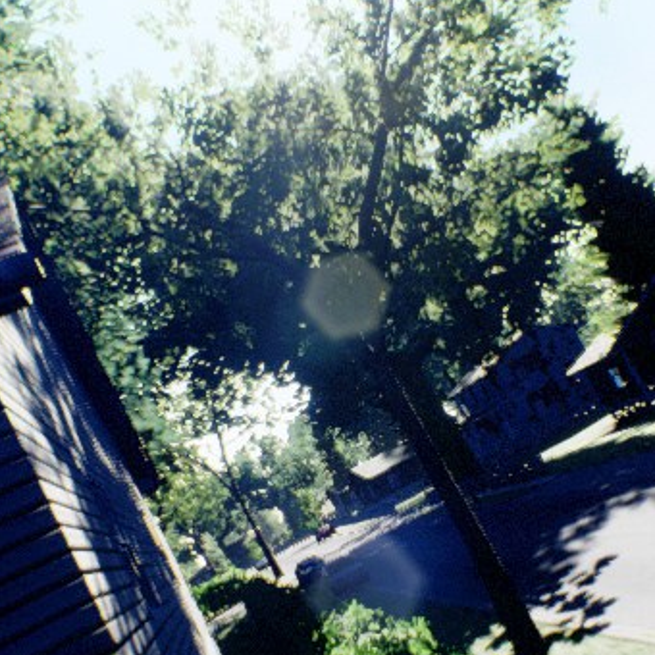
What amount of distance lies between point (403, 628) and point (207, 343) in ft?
101

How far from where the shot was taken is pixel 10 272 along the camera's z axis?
3861 millimetres

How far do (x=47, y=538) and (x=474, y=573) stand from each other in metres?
19.4

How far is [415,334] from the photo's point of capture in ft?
166

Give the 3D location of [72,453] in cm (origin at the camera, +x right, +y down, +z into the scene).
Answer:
(-240, 123, 582)

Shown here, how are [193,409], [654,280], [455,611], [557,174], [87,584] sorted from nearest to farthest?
[87,584] < [455,611] < [654,280] < [557,174] < [193,409]

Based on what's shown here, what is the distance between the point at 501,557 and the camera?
20.5 metres

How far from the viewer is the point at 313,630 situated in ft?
44.0

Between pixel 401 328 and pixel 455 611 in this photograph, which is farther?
pixel 401 328

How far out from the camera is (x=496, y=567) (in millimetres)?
11331

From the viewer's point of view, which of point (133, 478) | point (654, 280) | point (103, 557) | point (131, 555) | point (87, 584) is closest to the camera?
point (87, 584)

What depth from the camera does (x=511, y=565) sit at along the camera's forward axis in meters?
18.9

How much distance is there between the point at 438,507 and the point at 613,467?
2140 centimetres

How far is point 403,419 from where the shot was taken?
1229 cm

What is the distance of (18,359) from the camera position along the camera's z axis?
5.53 meters

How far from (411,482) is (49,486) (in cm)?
7424

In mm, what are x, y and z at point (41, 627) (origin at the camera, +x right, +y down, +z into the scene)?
(-1712, 1805, 3535)

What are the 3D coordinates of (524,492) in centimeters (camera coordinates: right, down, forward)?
(1054, 886, 3140)

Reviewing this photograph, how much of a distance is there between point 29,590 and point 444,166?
9576 mm

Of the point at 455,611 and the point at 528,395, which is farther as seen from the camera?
the point at 528,395

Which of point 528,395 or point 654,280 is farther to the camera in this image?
point 528,395

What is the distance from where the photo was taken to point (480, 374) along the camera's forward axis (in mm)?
57965

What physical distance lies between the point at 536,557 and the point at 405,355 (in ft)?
94.4
